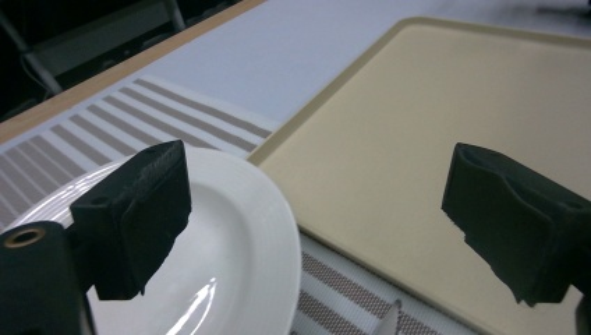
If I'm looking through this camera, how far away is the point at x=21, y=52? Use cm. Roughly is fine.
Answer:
approximately 123cm
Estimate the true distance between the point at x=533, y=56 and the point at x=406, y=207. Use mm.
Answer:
approximately 282mm
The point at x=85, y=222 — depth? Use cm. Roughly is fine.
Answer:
approximately 6cm
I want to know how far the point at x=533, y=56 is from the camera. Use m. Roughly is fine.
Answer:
approximately 0.35m
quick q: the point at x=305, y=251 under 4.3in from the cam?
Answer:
nope
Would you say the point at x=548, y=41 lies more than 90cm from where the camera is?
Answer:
nope
